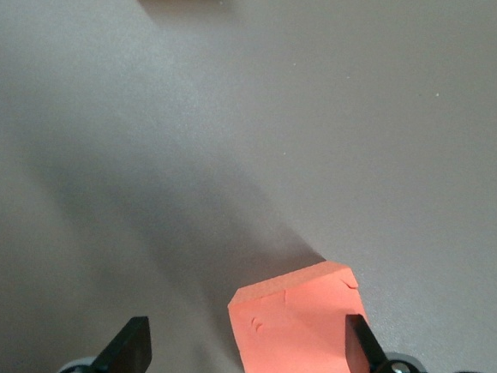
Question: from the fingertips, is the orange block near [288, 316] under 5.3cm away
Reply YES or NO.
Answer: YES

